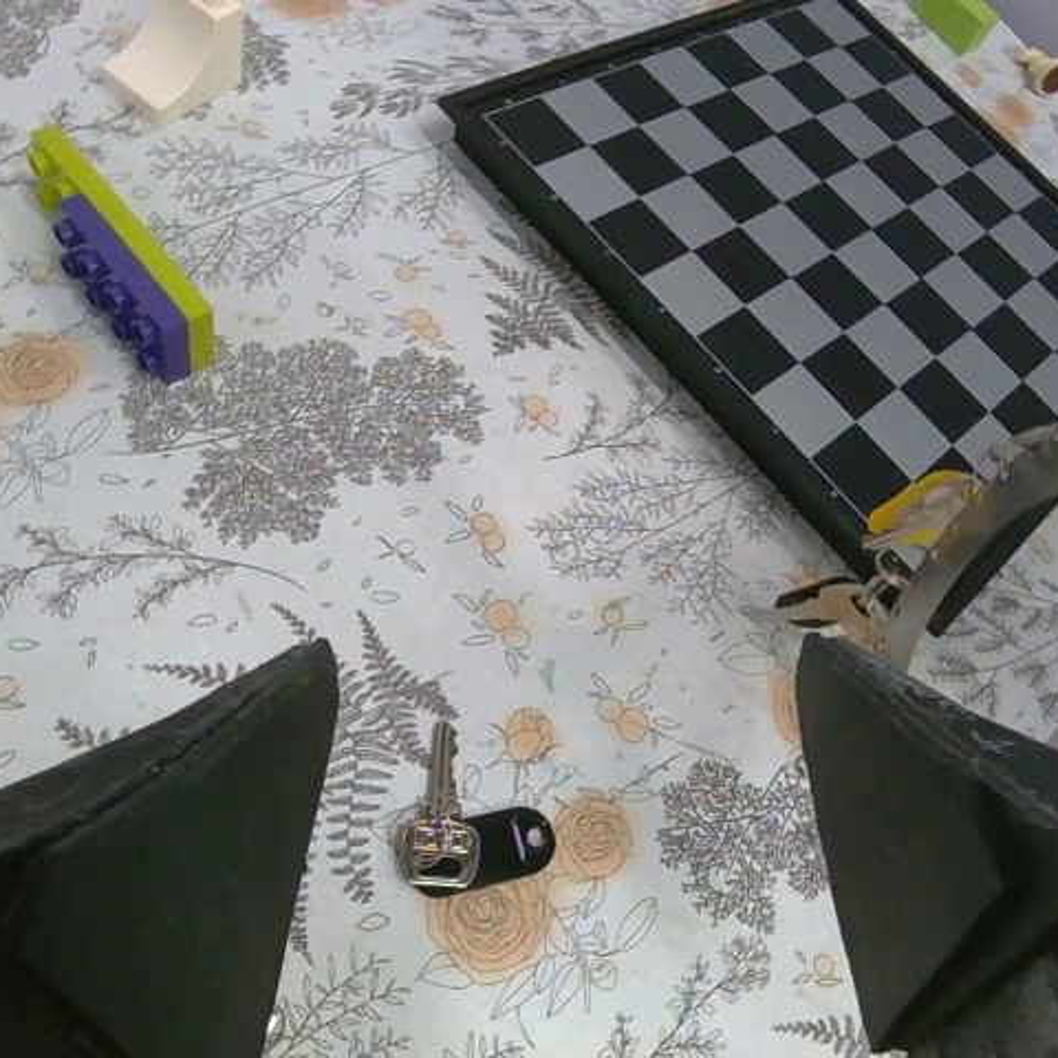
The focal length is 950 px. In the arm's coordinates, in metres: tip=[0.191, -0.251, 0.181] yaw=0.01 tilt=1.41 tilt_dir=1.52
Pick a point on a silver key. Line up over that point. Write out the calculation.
Silver key: at (439, 849)
Going straight down, the gripper lands at: (390, 865)
Error right in the image ~ 0.014 m
Error up in the image ~ 0.004 m
Image right, in the arm's axes = (cos(yaw), sin(yaw)) = (cos(0.01), sin(0.01)) = (1.000, 0.010)
Image up, in the arm's axes = (-sin(yaw), cos(yaw)) = (-0.010, 1.000)
Move = error right * image right + error up * image up = 0.014 * (1.000, 0.010) + 0.004 * (-0.010, 1.000) = (0.014, 0.004) m
Target = tip + move = (0.191, -0.251) + (0.014, 0.004) = (0.205, -0.247) m
Distance to move = sqrt(0.014**2 + 0.004**2) = 0.015 m
Already lined up (within 0.02 m)? 0.015 < 0.02, so yes
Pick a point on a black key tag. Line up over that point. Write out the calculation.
Black key tag: at (516, 832)
Going straight down, the gripper lands at: (390, 865)
Error right in the image ~ 0.039 m
Error up in the image ~ 0.012 m
Image right, in the arm's axes = (cos(yaw), sin(yaw)) = (cos(0.01), sin(0.01)) = (1.000, 0.010)
Image up, in the arm's axes = (-sin(yaw), cos(yaw)) = (-0.010, 1.000)
Move = error right * image right + error up * image up = 0.039 * (1.000, 0.010) + 0.012 * (-0.010, 1.000) = (0.039, 0.012) m
Target = tip + move = (0.191, -0.251) + (0.039, 0.012) = (0.230, -0.239) m
Distance to move = sqrt(0.039**2 + 0.012**2) = 0.041 m
Already lined up (within 0.02 m)? 0.041 >= 0.02, so no
